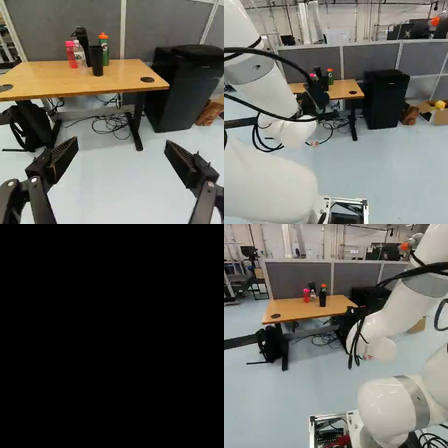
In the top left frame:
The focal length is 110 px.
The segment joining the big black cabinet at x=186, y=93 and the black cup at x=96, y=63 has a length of 79.8 centimetres.
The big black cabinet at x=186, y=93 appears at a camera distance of 94.0 centimetres.
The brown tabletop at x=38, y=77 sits 75.8 centimetres from the camera.
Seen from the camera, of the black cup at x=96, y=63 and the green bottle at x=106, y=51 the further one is the green bottle.
